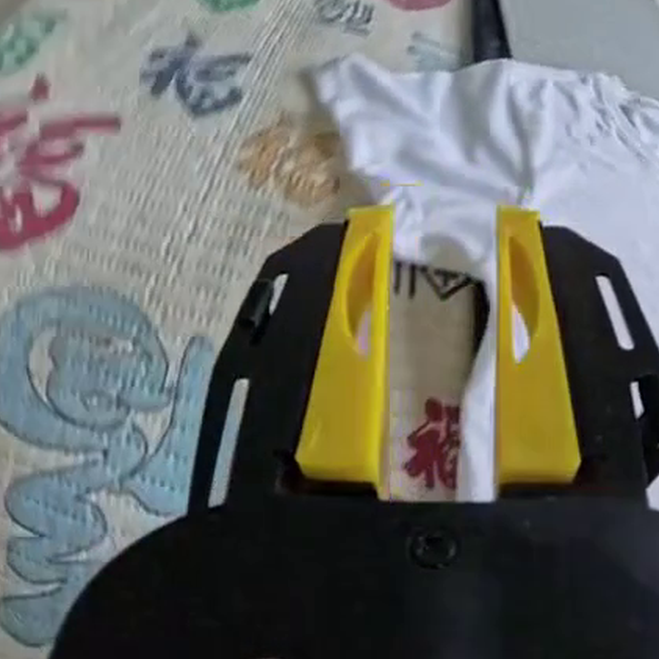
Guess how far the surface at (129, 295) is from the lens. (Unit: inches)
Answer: 15.7
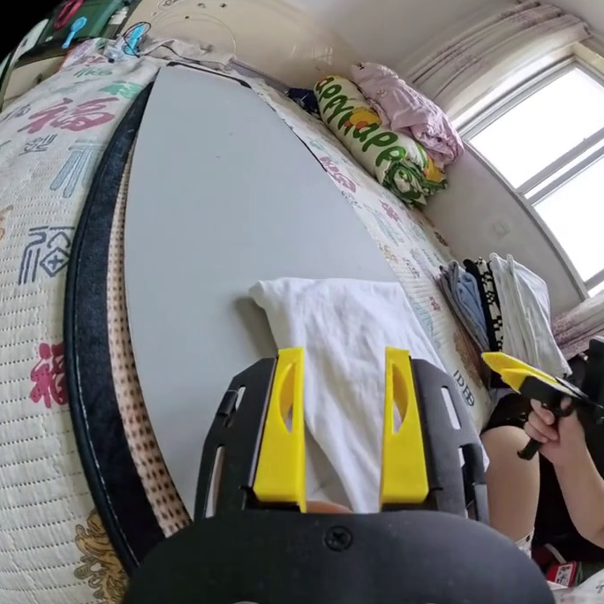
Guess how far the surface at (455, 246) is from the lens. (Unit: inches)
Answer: 88.3
